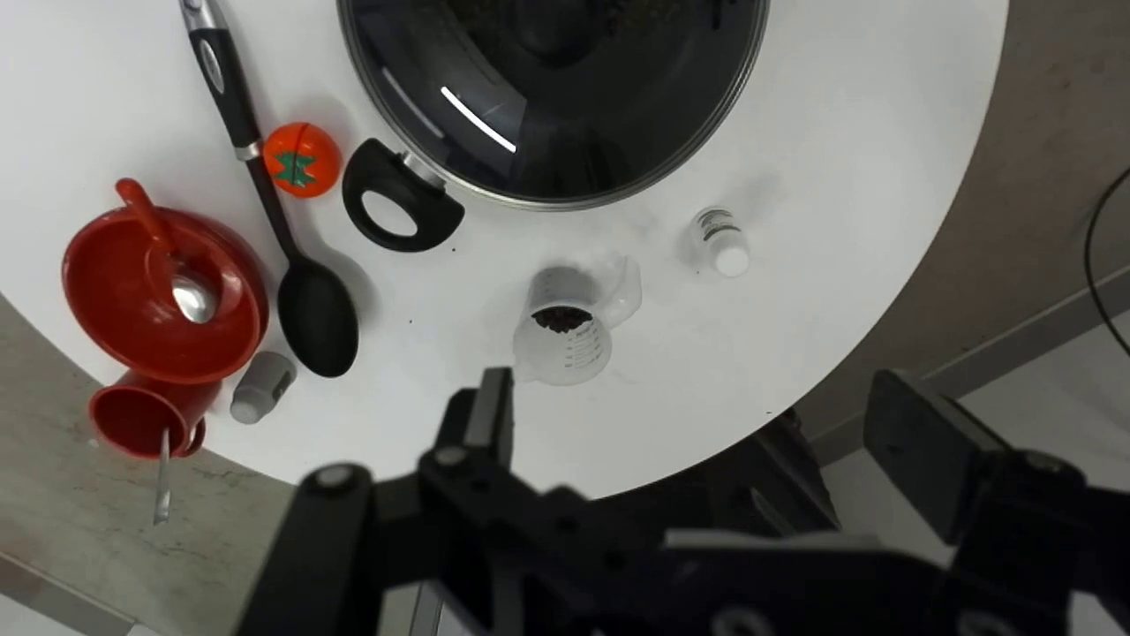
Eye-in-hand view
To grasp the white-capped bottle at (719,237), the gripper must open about 3.5 cm.
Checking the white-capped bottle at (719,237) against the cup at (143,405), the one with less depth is the white-capped bottle.
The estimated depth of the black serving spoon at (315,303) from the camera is 59.0 cm.
